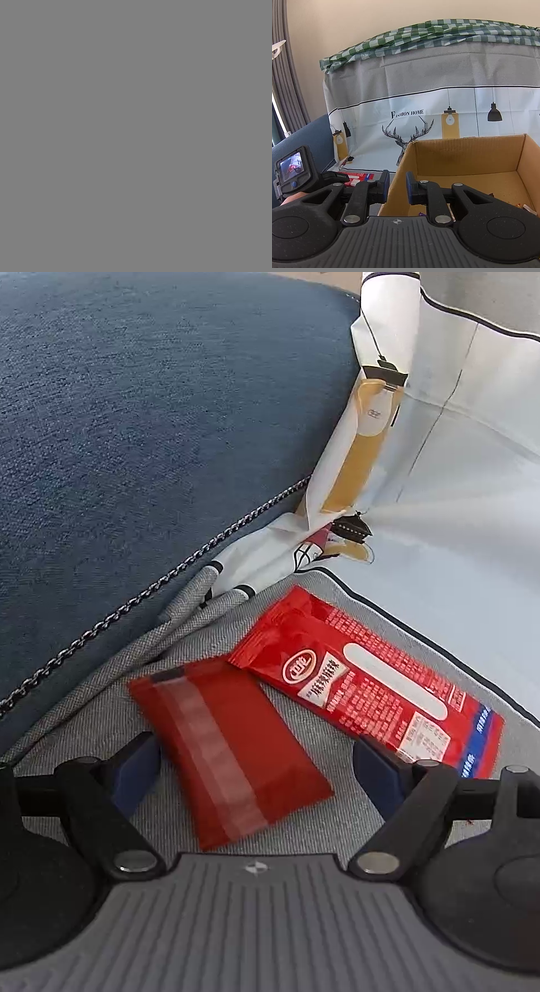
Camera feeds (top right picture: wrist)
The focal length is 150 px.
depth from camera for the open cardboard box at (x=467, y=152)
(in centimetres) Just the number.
31.9
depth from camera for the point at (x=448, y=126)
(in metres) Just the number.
0.512
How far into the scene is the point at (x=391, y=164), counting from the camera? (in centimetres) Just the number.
49.5
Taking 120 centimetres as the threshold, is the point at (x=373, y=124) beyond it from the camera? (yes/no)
no
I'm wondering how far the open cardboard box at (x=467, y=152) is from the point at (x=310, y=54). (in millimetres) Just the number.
1000
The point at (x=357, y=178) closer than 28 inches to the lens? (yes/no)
yes
